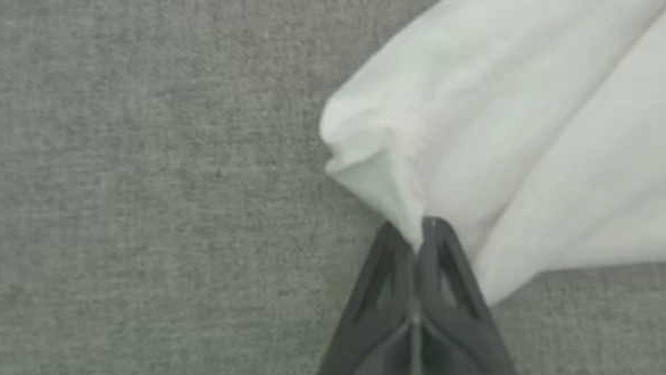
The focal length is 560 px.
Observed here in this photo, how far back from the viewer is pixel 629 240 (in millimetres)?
90

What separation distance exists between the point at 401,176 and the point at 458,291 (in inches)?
0.85

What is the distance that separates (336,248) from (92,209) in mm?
47

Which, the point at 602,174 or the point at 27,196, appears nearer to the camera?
the point at 602,174

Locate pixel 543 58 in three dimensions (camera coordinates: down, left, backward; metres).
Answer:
(-0.023, -0.038, -0.096)

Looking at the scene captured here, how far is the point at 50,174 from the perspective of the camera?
111mm

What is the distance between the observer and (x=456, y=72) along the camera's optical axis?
96 mm

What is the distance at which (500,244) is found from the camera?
0.092 m

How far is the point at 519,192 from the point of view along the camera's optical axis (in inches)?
3.64

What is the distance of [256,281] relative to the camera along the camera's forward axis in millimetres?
102

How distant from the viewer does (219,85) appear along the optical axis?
10.8 centimetres

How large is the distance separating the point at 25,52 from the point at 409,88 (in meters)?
0.077

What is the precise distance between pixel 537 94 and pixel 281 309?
0.060 metres

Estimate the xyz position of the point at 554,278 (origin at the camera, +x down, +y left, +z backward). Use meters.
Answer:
(0.016, -0.039, -0.094)

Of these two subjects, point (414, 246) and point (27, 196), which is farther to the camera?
point (27, 196)

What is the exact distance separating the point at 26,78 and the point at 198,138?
0.038 meters

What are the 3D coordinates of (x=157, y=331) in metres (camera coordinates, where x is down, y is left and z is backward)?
(0.026, 0.032, -0.103)

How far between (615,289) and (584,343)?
0.036 ft

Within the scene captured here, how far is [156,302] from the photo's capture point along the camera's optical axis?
104mm

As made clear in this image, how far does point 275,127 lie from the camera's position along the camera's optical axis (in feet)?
0.344
